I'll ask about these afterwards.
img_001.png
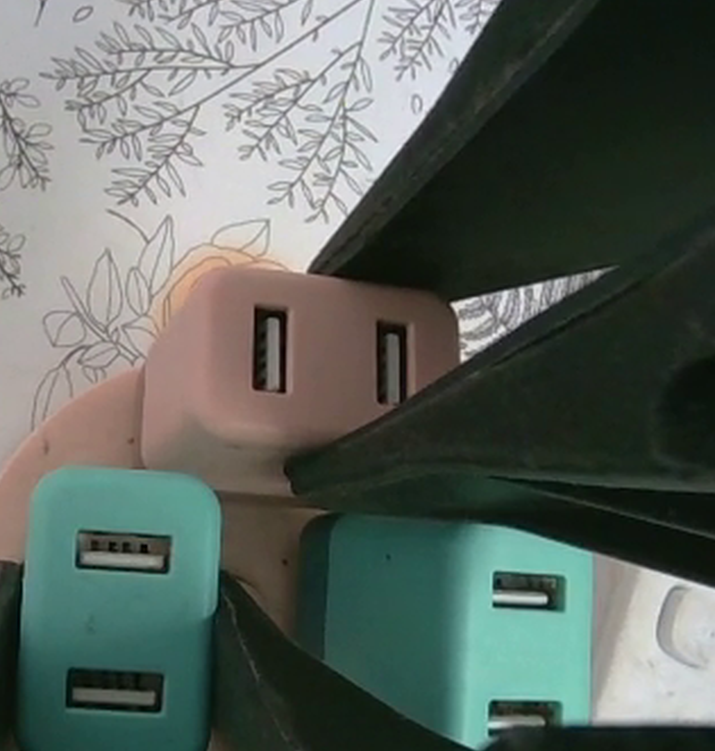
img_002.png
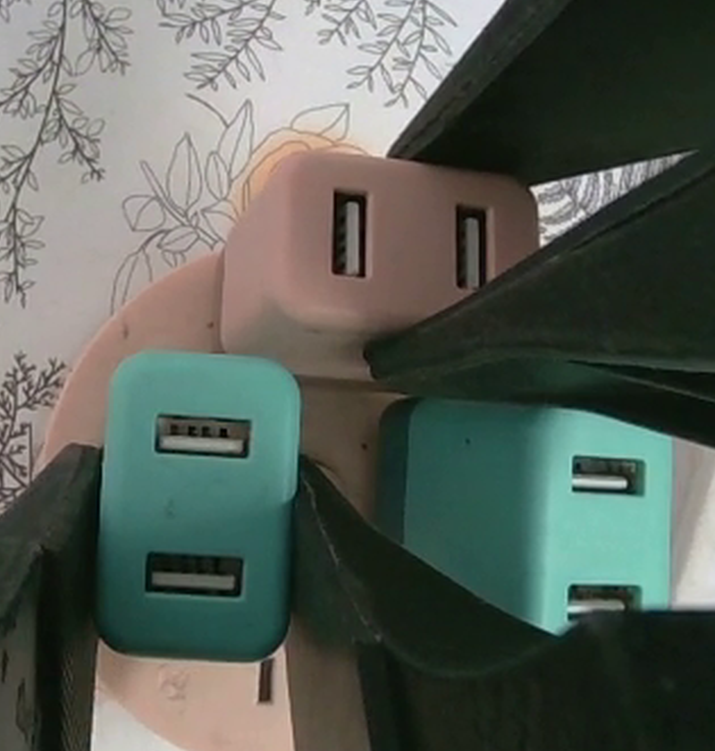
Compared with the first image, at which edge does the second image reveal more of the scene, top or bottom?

Bottom

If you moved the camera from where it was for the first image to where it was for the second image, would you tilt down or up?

Down

